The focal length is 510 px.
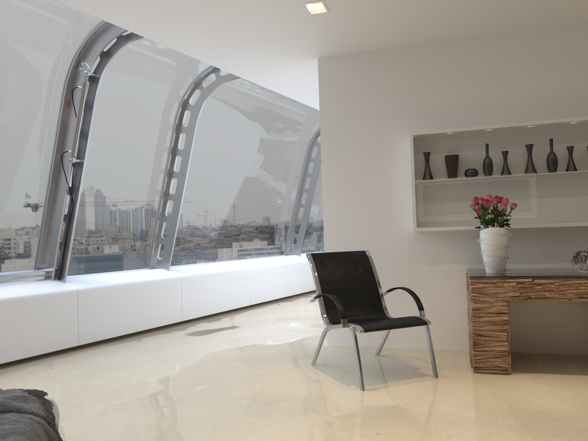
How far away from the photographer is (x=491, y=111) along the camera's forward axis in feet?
15.3

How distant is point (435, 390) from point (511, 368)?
87 centimetres

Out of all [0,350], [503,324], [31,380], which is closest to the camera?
[503,324]

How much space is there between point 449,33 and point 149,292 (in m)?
4.32

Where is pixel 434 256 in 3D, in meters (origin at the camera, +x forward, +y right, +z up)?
(4.79, 1.32, -0.34)

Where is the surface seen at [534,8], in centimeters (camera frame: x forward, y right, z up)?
(416, 197, 173)

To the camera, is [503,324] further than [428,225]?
No

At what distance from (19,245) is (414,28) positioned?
4.37 m

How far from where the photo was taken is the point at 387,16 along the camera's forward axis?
4210 mm

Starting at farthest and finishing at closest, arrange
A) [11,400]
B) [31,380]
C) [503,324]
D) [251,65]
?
[251,65], [31,380], [503,324], [11,400]

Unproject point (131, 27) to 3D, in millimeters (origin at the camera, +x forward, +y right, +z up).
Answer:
(4271, -1365, 1616)

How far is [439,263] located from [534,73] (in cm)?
191

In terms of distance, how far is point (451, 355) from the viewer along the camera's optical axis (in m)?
4.55

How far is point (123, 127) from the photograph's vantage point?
5896mm

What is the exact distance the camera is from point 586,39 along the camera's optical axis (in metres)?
4.44

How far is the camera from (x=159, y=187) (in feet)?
21.7

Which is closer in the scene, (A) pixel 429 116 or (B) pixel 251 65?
(A) pixel 429 116

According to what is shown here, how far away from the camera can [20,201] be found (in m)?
5.07

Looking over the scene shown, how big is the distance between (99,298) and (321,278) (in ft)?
8.56

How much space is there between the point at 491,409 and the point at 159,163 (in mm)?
4851

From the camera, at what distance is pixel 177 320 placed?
649 cm

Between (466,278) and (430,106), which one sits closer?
(466,278)

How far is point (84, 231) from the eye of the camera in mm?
5792
